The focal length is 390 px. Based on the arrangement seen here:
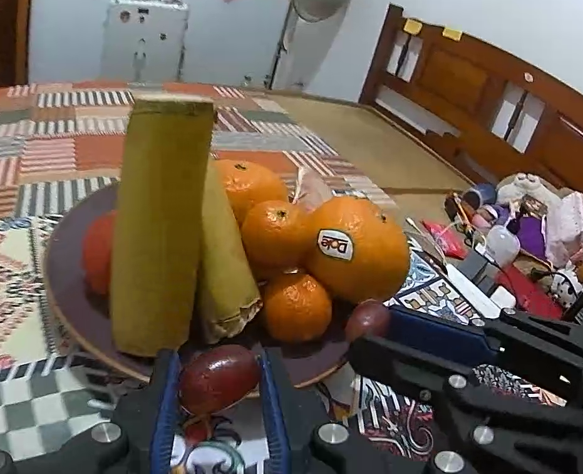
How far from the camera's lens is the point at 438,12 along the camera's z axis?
134.4 cm

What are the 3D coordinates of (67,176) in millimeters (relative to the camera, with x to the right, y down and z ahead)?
(-402, -118, 611)

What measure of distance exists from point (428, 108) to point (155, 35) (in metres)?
1.198

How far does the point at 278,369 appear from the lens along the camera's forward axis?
106mm

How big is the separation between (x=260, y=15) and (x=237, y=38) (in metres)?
0.204

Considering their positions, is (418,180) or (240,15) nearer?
(418,180)

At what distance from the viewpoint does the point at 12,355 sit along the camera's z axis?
5.86 inches

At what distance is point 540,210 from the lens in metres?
0.926

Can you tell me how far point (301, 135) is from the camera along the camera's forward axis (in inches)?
43.34

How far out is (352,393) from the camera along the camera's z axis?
196 mm

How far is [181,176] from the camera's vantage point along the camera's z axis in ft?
0.465

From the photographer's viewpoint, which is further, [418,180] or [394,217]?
[418,180]

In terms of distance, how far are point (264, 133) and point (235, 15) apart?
1344 mm

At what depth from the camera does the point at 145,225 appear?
14.1 cm

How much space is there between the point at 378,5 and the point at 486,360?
1897 mm

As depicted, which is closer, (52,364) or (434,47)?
(52,364)

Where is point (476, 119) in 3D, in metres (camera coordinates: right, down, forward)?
(0.712, -0.443, 1.294)
